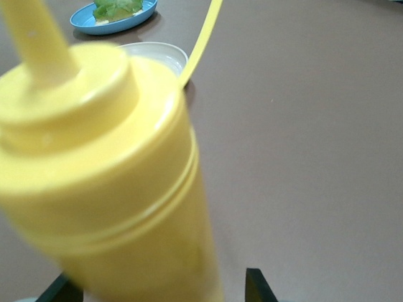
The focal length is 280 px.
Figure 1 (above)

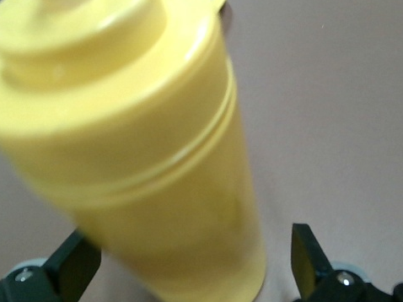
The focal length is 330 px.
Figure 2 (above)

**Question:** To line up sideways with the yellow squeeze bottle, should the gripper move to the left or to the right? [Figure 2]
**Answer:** left

